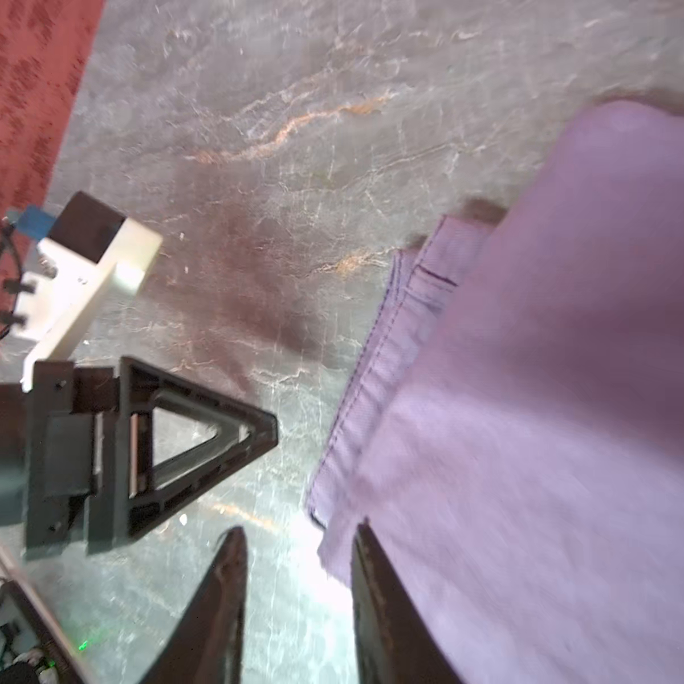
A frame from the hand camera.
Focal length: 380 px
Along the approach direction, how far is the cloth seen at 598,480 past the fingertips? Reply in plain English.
Around 0.042 m to go.
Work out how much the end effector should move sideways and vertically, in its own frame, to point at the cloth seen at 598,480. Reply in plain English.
You'd move 0.112 m to the right and 0.020 m down.
